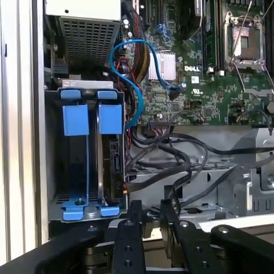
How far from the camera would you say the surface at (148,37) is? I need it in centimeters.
~35.4 centimeters
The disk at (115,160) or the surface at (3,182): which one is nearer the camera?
the disk at (115,160)
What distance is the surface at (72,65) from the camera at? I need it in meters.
~0.302 meters
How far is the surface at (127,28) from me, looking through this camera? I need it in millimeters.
~294 millimeters
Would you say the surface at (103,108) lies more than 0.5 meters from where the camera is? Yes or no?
no
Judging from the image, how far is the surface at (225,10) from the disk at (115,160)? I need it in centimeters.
~34.3 centimeters
